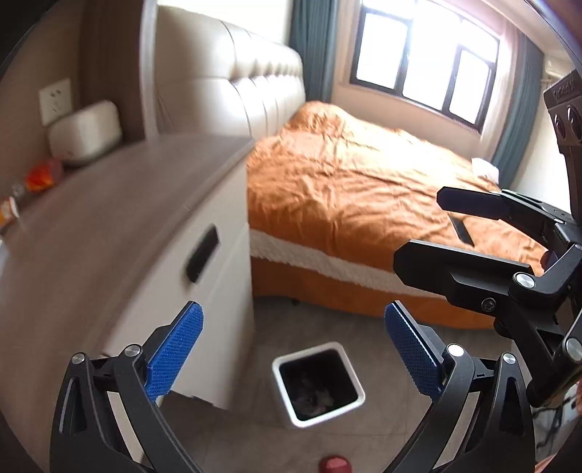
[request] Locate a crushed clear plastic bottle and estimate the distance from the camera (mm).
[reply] not in view
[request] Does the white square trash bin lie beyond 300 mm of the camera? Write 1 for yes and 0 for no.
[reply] 1
